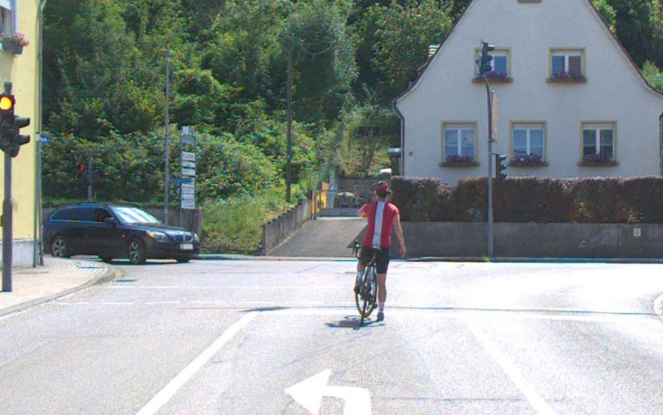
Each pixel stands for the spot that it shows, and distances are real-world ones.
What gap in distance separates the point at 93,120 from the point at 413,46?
89.9 feet

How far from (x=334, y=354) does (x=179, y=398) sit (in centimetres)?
289

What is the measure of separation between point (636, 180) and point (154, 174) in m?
16.7

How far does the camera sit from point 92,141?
44655 mm

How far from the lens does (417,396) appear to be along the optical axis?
942cm

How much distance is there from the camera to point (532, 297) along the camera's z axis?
19.0 meters

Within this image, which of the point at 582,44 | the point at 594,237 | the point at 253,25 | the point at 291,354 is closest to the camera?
the point at 291,354

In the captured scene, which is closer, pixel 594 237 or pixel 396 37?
pixel 594 237

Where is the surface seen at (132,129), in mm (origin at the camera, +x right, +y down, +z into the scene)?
(-7566, -2830, 47694)

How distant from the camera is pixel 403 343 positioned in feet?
42.7

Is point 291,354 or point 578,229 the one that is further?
point 578,229

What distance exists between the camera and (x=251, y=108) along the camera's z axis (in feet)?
198

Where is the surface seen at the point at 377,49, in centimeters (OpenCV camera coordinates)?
(291, -937, 7663)

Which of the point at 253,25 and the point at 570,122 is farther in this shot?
the point at 253,25

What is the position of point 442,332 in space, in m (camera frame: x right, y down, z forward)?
(1.25, 1.34, 13.91)

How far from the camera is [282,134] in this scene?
2338 inches

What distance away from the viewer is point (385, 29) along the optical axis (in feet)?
251

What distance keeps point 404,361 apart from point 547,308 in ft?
19.6

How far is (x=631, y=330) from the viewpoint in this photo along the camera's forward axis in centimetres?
1441

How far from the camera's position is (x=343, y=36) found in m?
66.6

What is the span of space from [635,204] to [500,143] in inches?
279

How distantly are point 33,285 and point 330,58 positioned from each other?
4472 centimetres

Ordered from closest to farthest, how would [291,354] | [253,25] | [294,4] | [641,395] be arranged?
[641,395]
[291,354]
[253,25]
[294,4]
